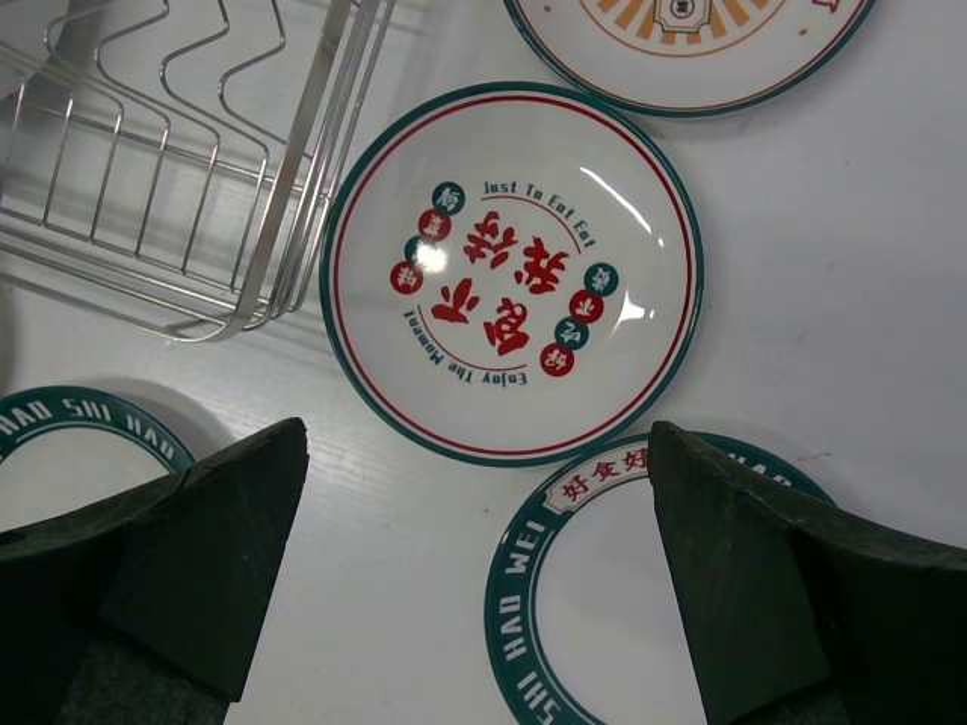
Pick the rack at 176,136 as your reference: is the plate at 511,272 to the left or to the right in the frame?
right
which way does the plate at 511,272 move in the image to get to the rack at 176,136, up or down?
up
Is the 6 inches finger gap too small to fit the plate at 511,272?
Yes.
